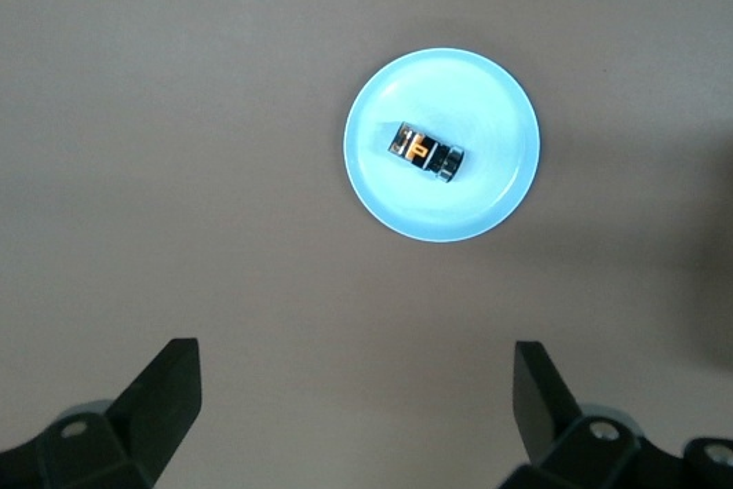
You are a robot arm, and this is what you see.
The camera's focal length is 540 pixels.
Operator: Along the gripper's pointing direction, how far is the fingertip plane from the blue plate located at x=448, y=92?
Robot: roughly 14.2 in
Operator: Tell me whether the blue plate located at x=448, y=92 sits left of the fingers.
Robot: no
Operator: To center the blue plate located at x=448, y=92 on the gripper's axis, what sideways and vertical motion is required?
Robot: 2.6 in to the right; 4.1 in up
